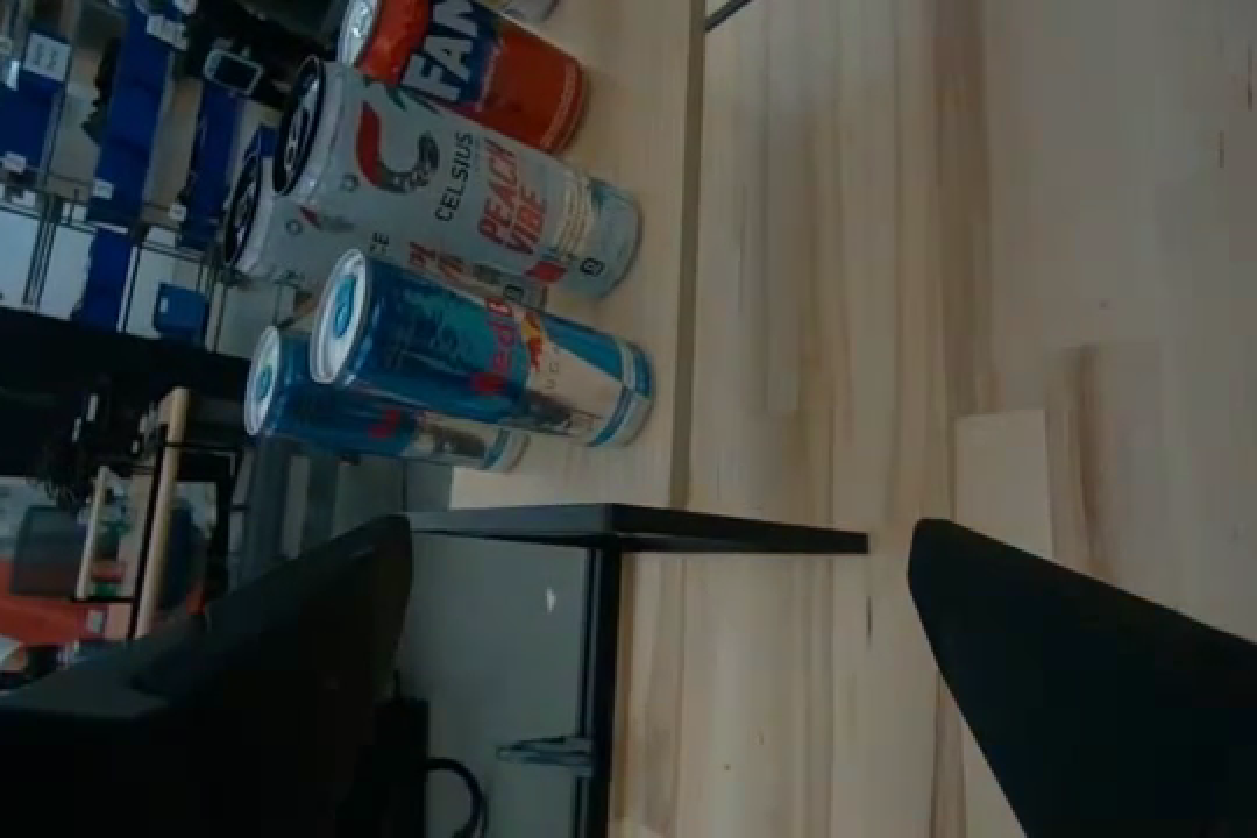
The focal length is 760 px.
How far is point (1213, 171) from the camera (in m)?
0.304
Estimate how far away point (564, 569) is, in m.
2.013
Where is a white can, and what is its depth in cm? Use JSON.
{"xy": [396, 166], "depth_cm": 28.1}
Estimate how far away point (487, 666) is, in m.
2.225
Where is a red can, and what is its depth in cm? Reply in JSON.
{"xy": [443, 47], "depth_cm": 36.6}
